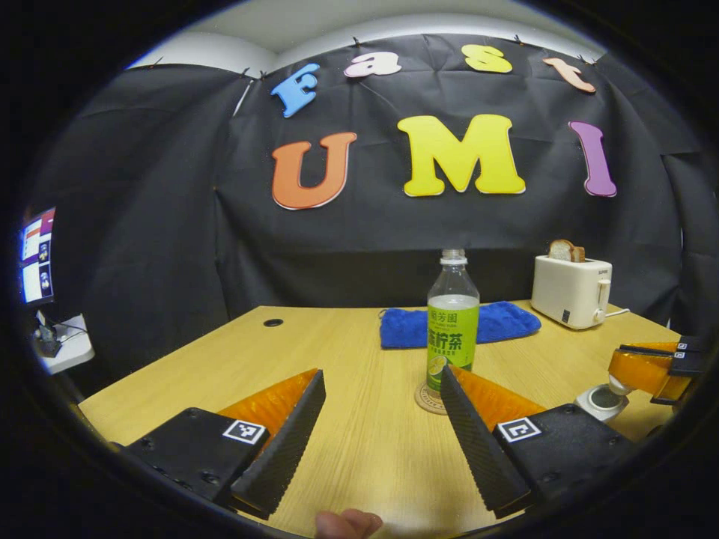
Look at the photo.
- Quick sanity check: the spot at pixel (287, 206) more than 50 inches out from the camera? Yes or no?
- No
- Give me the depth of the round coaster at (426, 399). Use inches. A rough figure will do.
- 9 inches
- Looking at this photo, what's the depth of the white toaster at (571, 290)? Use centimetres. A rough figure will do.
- 35 centimetres
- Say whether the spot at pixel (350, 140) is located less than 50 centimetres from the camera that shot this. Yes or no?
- No
